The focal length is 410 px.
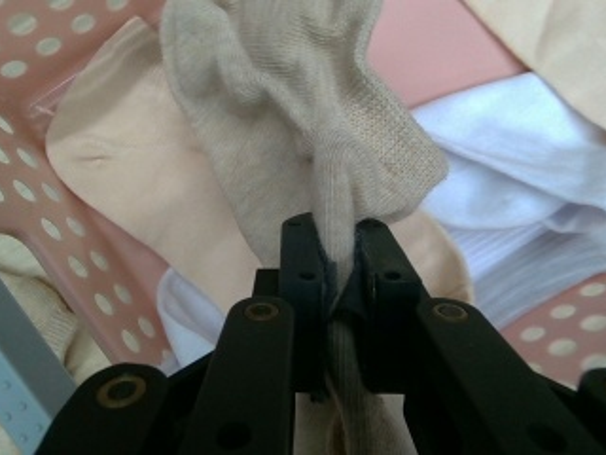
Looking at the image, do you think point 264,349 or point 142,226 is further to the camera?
point 142,226

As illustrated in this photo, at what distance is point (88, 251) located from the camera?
0.146m

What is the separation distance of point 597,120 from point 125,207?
0.650ft

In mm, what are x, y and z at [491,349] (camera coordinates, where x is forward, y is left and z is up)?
(65, -29, -19)

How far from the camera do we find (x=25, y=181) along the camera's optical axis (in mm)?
136

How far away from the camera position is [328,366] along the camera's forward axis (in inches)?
3.37

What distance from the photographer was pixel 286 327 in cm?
6.8

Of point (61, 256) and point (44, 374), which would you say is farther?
point (61, 256)

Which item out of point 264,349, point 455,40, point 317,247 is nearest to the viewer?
point 264,349

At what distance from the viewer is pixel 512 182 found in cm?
15.5

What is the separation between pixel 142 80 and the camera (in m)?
0.162

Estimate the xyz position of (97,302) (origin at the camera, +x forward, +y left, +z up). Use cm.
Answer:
(13.2, 6.7, -2.4)

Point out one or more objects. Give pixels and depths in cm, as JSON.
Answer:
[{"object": "peach sock", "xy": [129, 179], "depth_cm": 16.4}, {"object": "white sock", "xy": [536, 150], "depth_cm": 16.6}]

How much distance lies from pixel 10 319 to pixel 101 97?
0.099 metres

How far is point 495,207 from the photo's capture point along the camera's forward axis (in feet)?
0.515

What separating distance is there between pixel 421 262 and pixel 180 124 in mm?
108

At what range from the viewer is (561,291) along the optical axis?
0.173 metres

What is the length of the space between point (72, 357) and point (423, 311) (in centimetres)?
15.8
